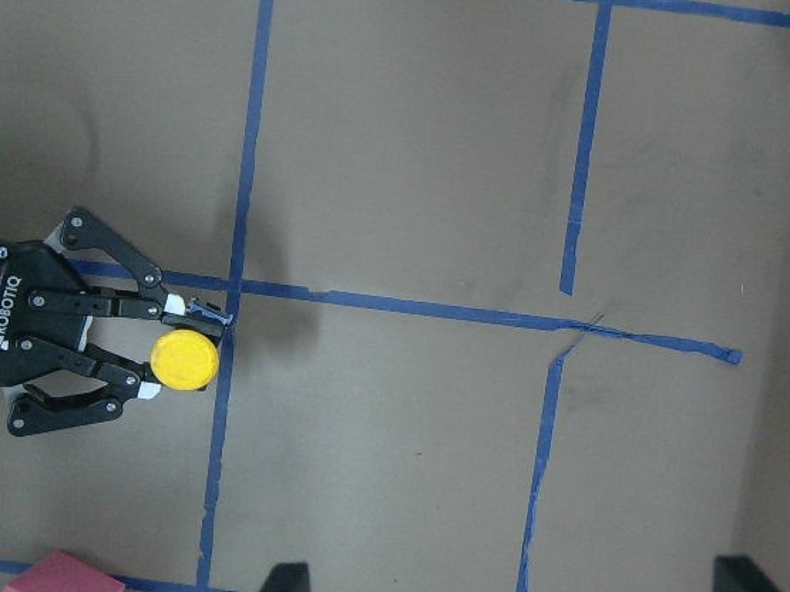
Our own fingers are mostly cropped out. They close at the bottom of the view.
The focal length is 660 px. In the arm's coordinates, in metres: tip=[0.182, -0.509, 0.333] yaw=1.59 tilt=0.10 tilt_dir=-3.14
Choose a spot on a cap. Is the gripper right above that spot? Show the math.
Cap: at (184, 360)
Spot straight below the gripper: (479, 412)
Gap right in the image: about -0.172 m
Gap up in the image: about 0.047 m
Image right, in the arm's axes = (cos(yaw), sin(yaw)) = (cos(1.59), sin(1.59)) = (-0.019, 1.000)
Image up, in the arm's axes = (-sin(yaw), cos(yaw)) = (-1.000, -0.019)
Move = gap right * image right + gap up * image up = -0.172 * (-0.019, 1.000) + 0.047 * (-1.000, -0.019) = (-0.044, -0.173) m
New position = tip + move = (0.182, -0.509) + (-0.044, -0.173) = (0.138, -0.682) m
Length of the move = sqrt((-0.044)^2 + (-0.173)^2) = 0.179 m
Lined up (within 0.02 m)? 0.179 >= 0.02, so no
